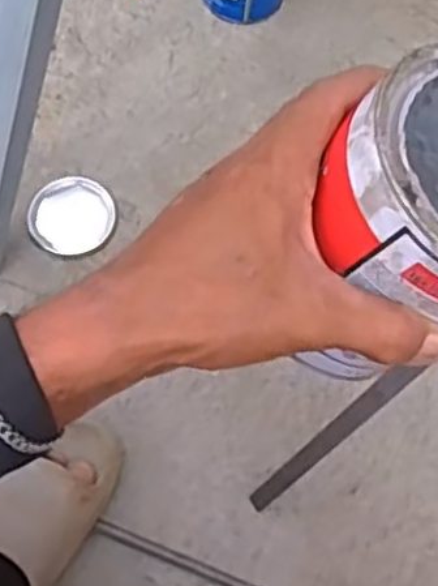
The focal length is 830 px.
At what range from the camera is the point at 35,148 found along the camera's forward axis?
0.905 metres

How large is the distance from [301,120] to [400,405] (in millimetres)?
557

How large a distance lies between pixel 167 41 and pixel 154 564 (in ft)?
1.893

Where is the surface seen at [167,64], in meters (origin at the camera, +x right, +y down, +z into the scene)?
(-0.061, -0.270, 0.958)

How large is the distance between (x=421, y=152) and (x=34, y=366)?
21.7 centimetres

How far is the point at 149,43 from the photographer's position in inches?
38.03

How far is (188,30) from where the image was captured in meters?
0.973

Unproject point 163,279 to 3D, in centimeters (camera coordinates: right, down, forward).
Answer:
(-2.0, -0.5, 29.4)

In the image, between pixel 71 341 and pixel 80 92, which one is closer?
pixel 71 341

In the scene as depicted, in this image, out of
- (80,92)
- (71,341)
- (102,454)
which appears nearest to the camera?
(71,341)

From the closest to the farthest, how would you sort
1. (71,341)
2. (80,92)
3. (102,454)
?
(71,341)
(102,454)
(80,92)

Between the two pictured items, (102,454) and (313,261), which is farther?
(102,454)

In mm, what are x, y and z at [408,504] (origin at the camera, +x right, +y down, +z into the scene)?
(180, 198, 805)

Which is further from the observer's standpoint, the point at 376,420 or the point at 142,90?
the point at 142,90

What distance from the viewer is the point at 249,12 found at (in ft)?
3.129

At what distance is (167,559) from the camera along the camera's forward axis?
777 millimetres

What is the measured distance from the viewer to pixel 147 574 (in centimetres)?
77.1

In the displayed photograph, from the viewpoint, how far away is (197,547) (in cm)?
78.2

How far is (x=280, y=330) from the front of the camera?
0.299 metres

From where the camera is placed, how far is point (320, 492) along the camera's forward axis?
80.5 cm

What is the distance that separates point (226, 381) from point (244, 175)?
21.32 inches

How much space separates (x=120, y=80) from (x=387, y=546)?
0.576m

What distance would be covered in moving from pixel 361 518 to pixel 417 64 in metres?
0.573
